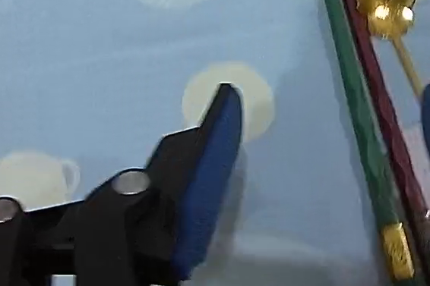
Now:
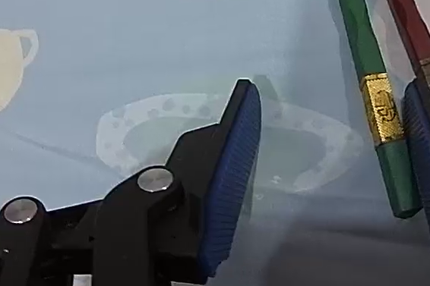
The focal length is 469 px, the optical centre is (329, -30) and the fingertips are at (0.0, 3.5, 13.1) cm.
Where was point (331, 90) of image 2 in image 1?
[347, 236]
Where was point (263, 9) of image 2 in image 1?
[288, 162]
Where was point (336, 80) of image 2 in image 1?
[349, 227]
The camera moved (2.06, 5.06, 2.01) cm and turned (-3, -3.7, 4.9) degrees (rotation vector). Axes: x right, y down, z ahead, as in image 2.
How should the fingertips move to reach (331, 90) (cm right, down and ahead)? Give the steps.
Match in image 1: (347, 236)
Lens distortion: too large to triangulate
Estimated depth ≈ 12.9 cm
Right of the camera = (x − centre x) × depth / focal length = (331 − 329) × 12.9 / 469 = 0.1 cm
Down from the camera = (y − centre y) × depth / focal length = (90 − (-30)) × 12.9 / 469 = 3.3 cm
Offset = (right, down, depth) − fingertips = (0.1, 3.3, 12.9) − (0.0, 3.5, 13.1) = (0.1, -0.2, -0.2) cm
Between the fingers? yes
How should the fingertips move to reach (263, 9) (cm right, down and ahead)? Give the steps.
Match in image 1: (288, 162)
Lens distortion: too large to triangulate
Estimated depth ≈ 14.5 cm
Right of the camera = (x − centre x) × depth / focal length = (263 − 329) × 14.5 / 469 = -2.0 cm
Down from the camera = (y − centre y) × depth / focal length = (9 − (-30)) × 14.5 / 469 = 1.2 cm
Offset = (right, down, depth) − fingertips = (-2.0, 1.2, 14.5) − (0.0, 3.5, 13.1) = (-2.0, -2.3, 1.4) cm
Between the fingers? no
